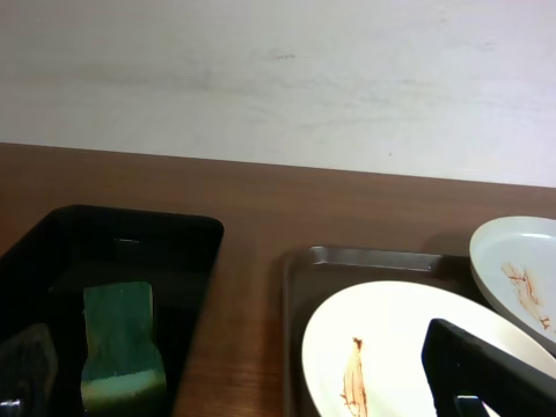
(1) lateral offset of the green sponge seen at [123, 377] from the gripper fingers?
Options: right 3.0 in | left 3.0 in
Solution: left 3.0 in
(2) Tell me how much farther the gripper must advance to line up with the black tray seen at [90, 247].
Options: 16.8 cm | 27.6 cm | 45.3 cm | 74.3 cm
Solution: 27.6 cm
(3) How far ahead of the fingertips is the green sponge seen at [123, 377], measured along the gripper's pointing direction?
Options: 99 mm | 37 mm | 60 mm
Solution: 99 mm
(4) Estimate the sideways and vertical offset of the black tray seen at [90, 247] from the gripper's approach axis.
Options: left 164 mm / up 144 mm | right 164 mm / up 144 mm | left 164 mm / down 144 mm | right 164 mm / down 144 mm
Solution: left 164 mm / down 144 mm
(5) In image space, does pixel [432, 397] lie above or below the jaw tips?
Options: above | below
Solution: below
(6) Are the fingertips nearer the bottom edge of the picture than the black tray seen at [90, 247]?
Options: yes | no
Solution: yes
